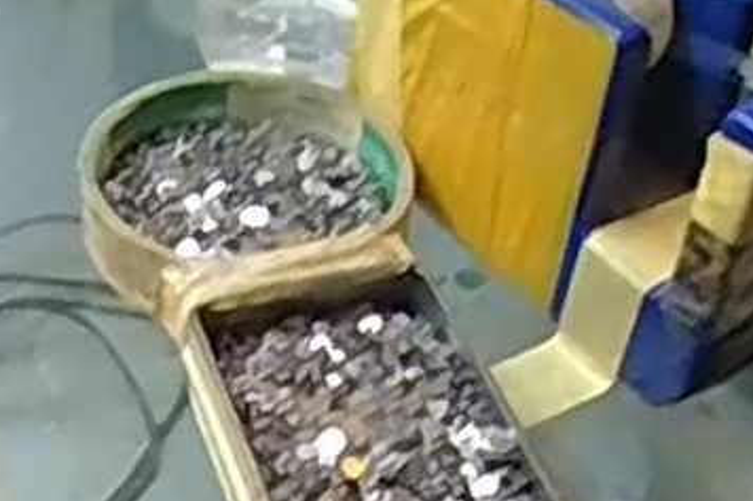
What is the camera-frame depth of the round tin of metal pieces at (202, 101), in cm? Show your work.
Edge pixels: (83, 242), (400, 140)
Actual size parallel to the image plane ≈ 8.5 cm
Size in the image = √((400 - 83)² + (242 - 140)²) = 333 px
Focal length ≈ 1480 px
Distance = focal length × actual size / size in the image = 1480 × 8.5 / 333 = 37.8 cm
